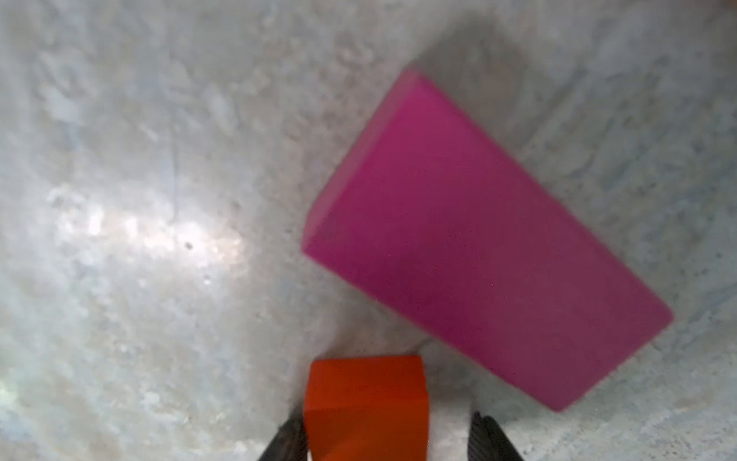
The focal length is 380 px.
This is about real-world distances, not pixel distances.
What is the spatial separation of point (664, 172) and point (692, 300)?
3.4 cm

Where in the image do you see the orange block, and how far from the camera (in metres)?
(367, 460), 0.081 metres

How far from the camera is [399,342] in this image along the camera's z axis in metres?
0.08

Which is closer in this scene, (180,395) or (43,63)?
(43,63)

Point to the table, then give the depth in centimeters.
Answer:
(68, 211), 6.7 centimeters

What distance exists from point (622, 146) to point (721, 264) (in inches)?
1.60

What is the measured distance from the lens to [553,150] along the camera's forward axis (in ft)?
0.23

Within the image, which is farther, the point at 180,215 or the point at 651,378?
the point at 651,378

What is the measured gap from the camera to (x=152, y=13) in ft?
0.19

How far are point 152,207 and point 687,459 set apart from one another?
0.518ft

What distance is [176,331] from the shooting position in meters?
0.08

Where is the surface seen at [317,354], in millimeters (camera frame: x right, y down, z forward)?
(-11, 26, 83)

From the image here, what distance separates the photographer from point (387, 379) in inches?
3.11

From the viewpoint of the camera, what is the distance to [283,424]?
88 millimetres

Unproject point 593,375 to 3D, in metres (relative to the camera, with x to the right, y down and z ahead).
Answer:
(0.045, 0.027, 0.073)

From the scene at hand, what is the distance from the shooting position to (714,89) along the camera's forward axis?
0.07 metres

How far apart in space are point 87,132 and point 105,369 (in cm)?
4.7

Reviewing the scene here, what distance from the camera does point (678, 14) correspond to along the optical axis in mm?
61
